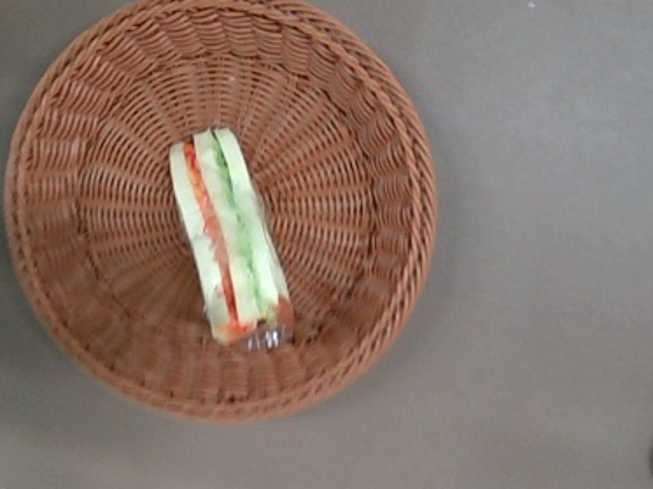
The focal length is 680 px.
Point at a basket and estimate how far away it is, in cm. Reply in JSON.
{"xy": [91, 153], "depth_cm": 50.4}
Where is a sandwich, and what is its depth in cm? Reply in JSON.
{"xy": [228, 244], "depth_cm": 41.5}
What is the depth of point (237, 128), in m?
0.492
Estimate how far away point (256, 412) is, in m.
0.483
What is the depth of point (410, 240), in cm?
45.6
